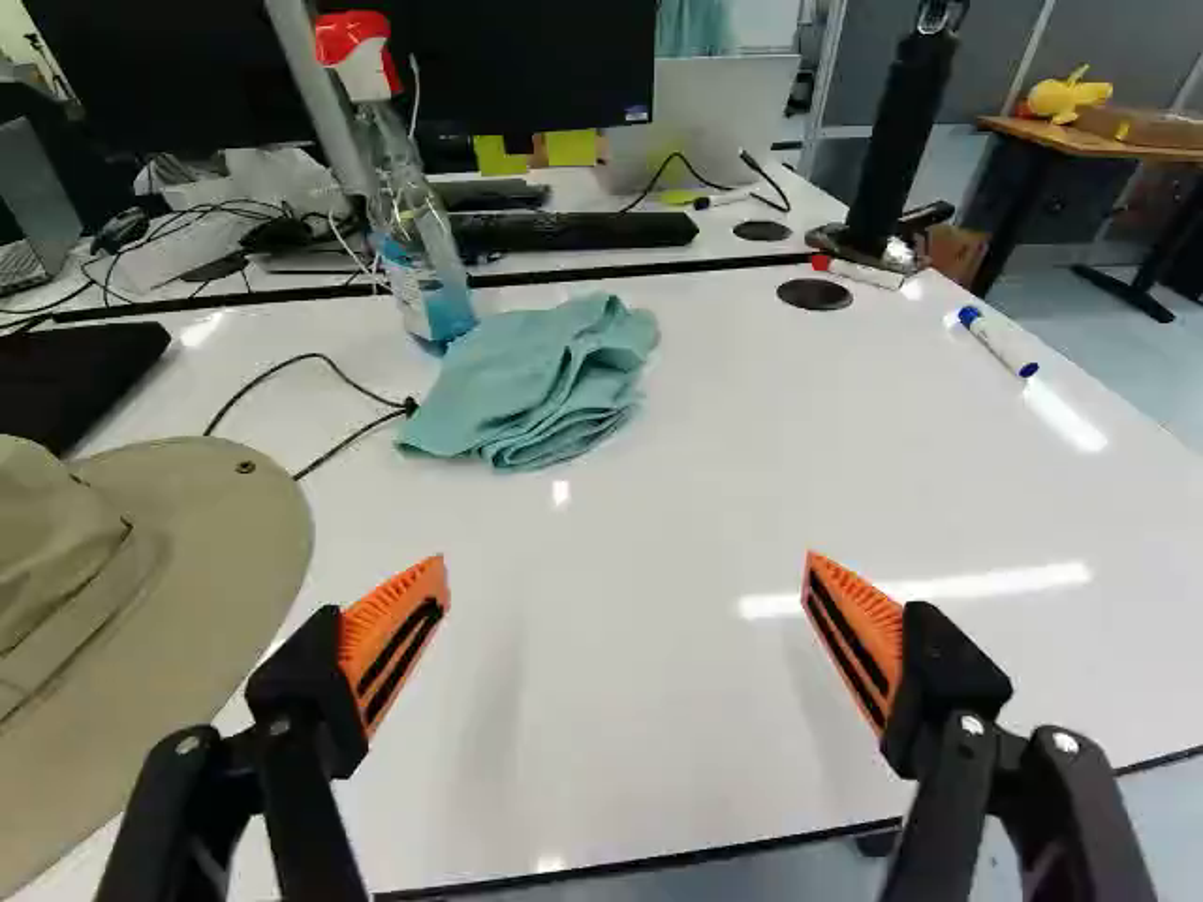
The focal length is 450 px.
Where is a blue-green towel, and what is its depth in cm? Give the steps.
Position in the image: (540, 384)
Edges: (412, 413), (645, 364)
Span in the image = √((645 − 412)² + (413 − 364)²) = 238 px
Actual span ≈ 20.1 cm
Distance from the camera = focal length × actual span / span in the image = 450 × 20.1 / 238 = 38.0 cm
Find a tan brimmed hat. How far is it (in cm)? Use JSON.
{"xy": [170, 564], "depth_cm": 27.0}
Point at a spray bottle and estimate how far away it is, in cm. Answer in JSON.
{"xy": [418, 235], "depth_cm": 39.8}
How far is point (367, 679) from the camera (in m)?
0.13
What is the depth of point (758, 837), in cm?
18.8
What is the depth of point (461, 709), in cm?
22.5
